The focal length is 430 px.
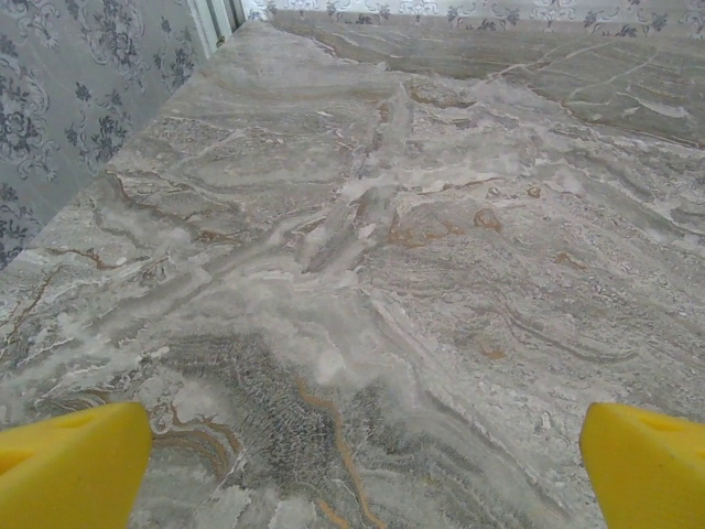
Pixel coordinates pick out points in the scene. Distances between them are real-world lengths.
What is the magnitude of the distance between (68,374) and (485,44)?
35.3cm

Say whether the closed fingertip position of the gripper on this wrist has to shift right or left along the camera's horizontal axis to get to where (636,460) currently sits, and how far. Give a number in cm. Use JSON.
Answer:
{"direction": "right", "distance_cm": 4.8}

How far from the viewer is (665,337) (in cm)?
17.2

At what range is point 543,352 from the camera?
171 millimetres

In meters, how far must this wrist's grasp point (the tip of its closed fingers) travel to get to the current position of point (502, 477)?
0.078

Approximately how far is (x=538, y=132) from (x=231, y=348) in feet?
0.709

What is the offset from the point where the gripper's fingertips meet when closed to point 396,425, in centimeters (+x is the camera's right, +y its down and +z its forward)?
(1.3, 2.4, 6.4)

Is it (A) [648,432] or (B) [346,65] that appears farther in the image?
(B) [346,65]

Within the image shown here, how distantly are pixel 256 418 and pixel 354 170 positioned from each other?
0.486ft

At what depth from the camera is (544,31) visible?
0.357 metres

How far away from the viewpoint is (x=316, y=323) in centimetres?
18.7

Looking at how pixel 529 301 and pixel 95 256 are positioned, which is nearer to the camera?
pixel 529 301

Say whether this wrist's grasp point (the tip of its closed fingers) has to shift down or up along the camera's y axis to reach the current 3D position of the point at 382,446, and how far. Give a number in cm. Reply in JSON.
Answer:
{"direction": "down", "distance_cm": 2.9}

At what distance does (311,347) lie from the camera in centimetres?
18.0

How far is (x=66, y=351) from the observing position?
187mm

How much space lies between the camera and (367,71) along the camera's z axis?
32.5cm

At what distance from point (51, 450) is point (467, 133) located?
0.255 meters

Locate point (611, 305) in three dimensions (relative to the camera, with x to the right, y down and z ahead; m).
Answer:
(0.108, 0.017, 0.183)

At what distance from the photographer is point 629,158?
0.242 m

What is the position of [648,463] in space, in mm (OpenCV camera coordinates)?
(49, 34, 72)

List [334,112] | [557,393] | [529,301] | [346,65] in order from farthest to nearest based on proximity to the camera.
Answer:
1. [346,65]
2. [334,112]
3. [529,301]
4. [557,393]

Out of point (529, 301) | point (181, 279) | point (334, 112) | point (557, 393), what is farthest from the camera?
point (334, 112)

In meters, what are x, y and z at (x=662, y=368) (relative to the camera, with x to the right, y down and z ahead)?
(0.116, 0.040, 0.163)

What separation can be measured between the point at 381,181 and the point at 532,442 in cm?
15.1

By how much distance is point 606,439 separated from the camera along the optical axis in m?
0.084

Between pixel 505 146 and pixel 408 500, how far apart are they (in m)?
0.201

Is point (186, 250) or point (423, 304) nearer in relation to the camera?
point (423, 304)
